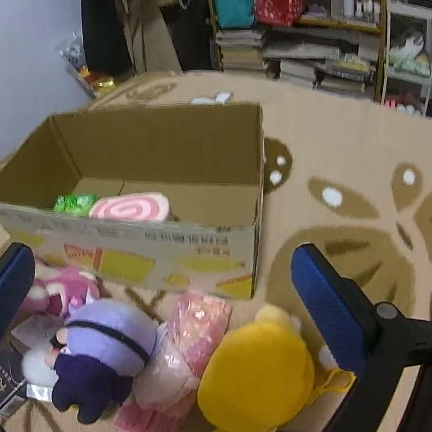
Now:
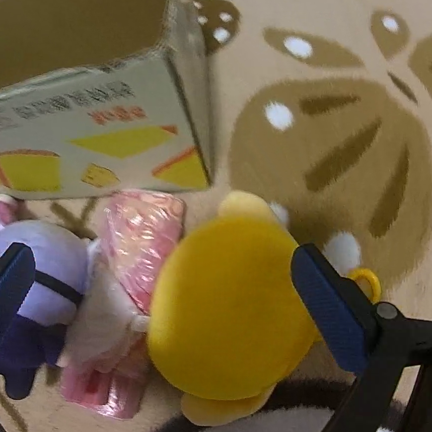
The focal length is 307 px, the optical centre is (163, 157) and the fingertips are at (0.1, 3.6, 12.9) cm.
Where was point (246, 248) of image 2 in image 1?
[272, 341]
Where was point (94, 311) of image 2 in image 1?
[159, 370]
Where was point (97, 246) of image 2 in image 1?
[165, 326]
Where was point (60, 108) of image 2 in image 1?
[176, 240]
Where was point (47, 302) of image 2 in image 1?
[126, 359]
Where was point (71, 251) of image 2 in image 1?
[148, 327]
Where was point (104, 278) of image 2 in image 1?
[169, 349]
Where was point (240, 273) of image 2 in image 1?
[266, 356]
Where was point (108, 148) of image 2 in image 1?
[194, 265]
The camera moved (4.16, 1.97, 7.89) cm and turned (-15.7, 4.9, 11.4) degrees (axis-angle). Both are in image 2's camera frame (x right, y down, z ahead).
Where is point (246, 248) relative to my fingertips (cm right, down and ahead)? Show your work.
Same point in image 1: (272, 341)
Lens distortion: too large to triangulate
Estimated depth ~ 12.7 cm
Right of the camera ~ 3.6 cm
Down from the camera ~ 4.0 cm
Offset = (right, down, depth) - fingertips = (3.6, 4.0, 12.7) - (0.1, 3.6, 12.9) = (3.5, 0.4, -0.2) cm
Between the fingers? maybe
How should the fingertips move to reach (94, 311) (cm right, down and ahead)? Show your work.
Same point in image 1: (159, 370)
Lens distortion: too large to triangulate
Estimated depth ~ 14.5 cm
Right of the camera ~ -3.6 cm
Down from the camera ~ 8.2 cm
Offset = (right, down, depth) - fingertips = (-3.6, 8.2, 14.5) - (0.1, 3.6, 12.9) = (-3.7, 4.6, 1.6) cm
Between the fingers? no
